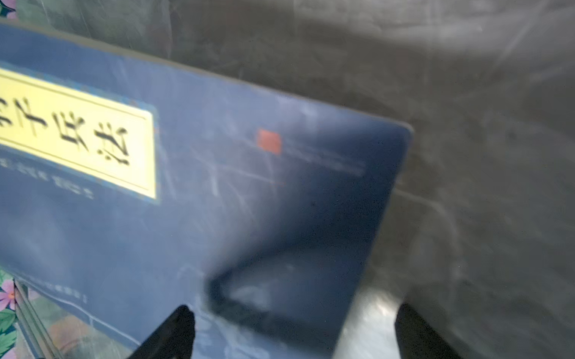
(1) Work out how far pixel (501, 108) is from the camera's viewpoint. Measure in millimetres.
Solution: About 76mm
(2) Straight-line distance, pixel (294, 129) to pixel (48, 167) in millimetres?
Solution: About 108mm
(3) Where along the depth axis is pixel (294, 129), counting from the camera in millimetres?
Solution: About 73mm
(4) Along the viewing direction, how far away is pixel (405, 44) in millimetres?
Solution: About 89mm
